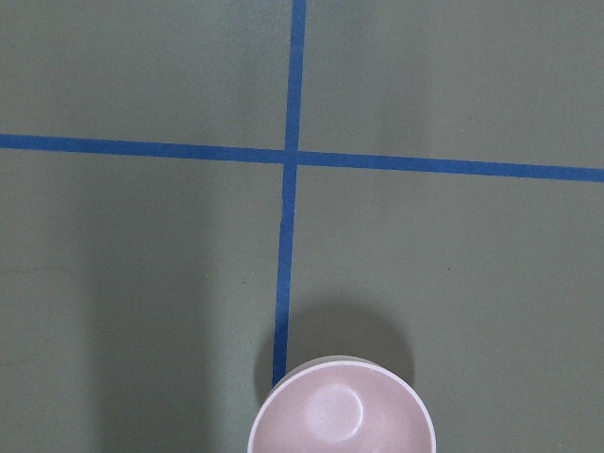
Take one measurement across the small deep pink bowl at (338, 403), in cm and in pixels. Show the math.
True size ≈ 10.2 cm
Opposite edges: (263, 404), (423, 404)
Size in pixels = 423 - 263 = 160 px
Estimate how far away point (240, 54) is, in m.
0.315
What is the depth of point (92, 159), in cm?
31.3
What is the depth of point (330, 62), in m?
0.319
